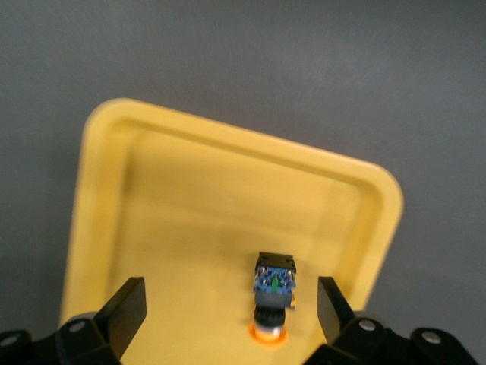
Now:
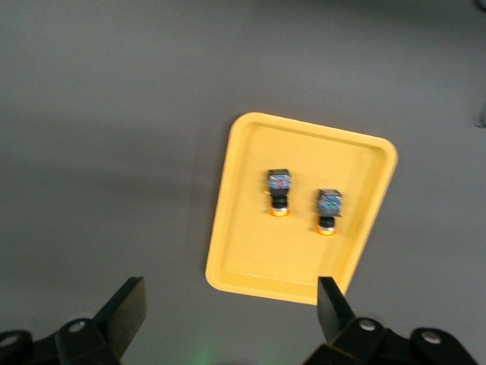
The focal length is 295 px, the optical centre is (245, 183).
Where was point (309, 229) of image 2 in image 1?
[244, 322]
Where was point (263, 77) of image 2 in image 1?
[155, 43]
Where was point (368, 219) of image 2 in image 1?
hidden
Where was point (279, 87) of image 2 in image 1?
[184, 63]
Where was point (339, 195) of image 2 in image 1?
[291, 267]
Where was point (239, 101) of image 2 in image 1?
[114, 85]
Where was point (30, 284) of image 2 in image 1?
out of view
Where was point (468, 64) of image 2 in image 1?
out of view
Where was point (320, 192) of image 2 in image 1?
[258, 259]
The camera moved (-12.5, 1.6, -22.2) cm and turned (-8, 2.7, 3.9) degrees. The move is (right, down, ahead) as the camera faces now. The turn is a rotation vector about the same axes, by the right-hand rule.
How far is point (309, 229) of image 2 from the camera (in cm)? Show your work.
Same point in image 1: (244, 322)
Lens distortion: small
With the camera's turn undone = (244, 322) rotated by (8, -2.7, -3.9) degrees = (238, 275)
Disparity in x = 238 − 309 = -71 px
Pixels from centre = 238 − 245 = -7 px
Depth = (focal length × move right − pixels from centre × move ahead) / disparity = (295 × (-12.5) − (-7) × (-22.2)) / (-71) = (-3687.5 − 155.4) / (-71) = -3842.9 / (-71) = 54.1 cm
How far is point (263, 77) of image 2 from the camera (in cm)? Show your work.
Same point in image 1: (155, 43)
Lens distortion: small
With the camera's turn undone = (155, 43) rotated by (8, -2.7, -3.9) degrees = (120, -7)
Disparity in x = 120 − 263 = -143 px
Pixels from centre = 120 − 245 = -125 px
Depth = (focal length × move right − pixels from centre × move ahead) / disparity = (295 × (-12.5) − (-125) × (-22.2)) / (-143) = (-3687.5 − 2775) / (-143) = -6462.5 / (-143) = 45.2 cm
